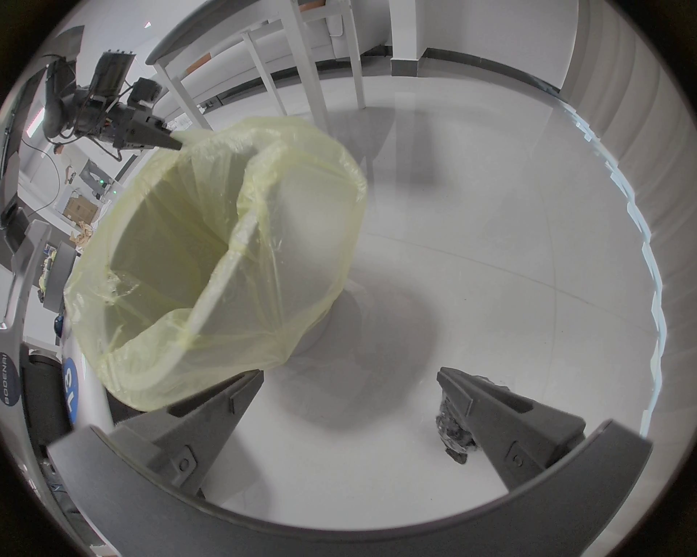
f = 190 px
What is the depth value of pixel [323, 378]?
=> 26.7 centimeters
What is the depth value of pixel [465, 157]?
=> 37.4 centimeters
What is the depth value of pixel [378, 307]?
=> 29.1 centimeters
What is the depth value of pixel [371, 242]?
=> 33.2 centimeters
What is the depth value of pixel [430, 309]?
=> 27.5 centimeters
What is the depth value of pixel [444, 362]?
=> 24.6 centimeters
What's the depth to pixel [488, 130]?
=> 41.0 centimeters
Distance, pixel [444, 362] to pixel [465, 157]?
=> 47.3 centimeters
